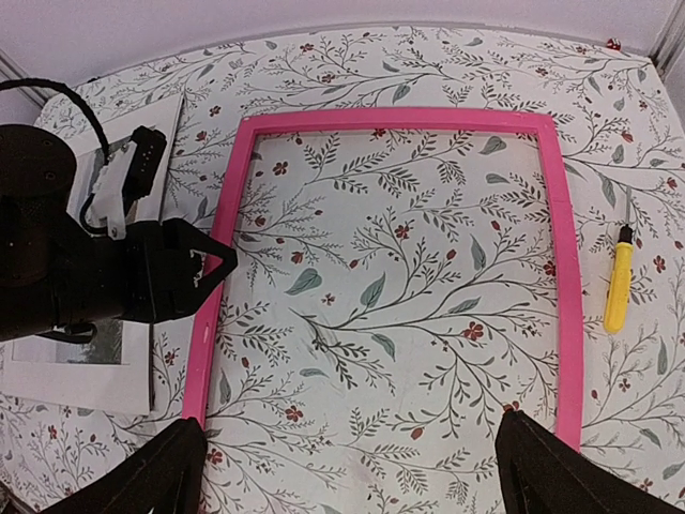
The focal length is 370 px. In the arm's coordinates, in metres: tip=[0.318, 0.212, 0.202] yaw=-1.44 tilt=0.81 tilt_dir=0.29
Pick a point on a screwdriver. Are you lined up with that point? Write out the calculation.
Screwdriver: at (619, 288)
Going straight down, the gripper lands at: (390, 403)
Error right in the picture: about 0.207 m
Error up in the picture: about 0.073 m
Picture right, in the arm's axes = (cos(yaw), sin(yaw)) = (cos(-1.44), sin(-1.44)) = (0.130, -0.991)
Picture up, in the arm's axes = (-sin(yaw), cos(yaw)) = (0.991, 0.130)
Move = error right * picture right + error up * picture up = 0.207 * (0.130, -0.991) + 0.073 * (0.991, 0.130) = (0.099, -0.196) m
New position = tip + move = (0.318, 0.212) + (0.099, -0.196) = (0.417, 0.016) m
Distance to move = sqrt(0.099^2 + (-0.196)^2) = 0.220 m
Lined up (within 0.02 m)? 0.220 >= 0.02, so no
